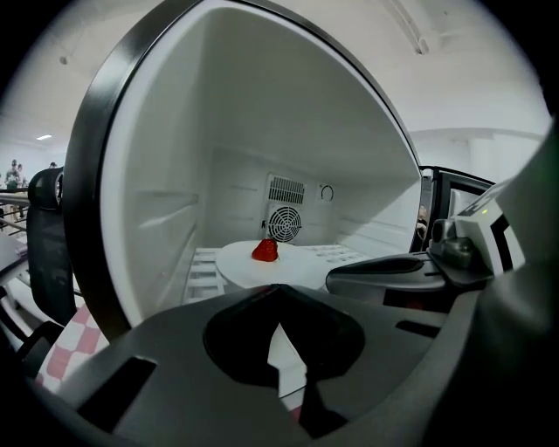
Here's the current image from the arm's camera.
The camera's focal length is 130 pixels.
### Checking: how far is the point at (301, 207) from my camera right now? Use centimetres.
Roughly 30.8 centimetres.

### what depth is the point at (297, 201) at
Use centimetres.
Roughly 29.8 centimetres.

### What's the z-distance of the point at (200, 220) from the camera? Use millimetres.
Roughly 204 millimetres.

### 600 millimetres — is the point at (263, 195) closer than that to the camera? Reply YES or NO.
YES.

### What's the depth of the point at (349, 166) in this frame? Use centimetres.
Roughly 21.9 centimetres.

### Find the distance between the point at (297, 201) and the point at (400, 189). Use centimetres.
Roughly 23.0 centimetres.

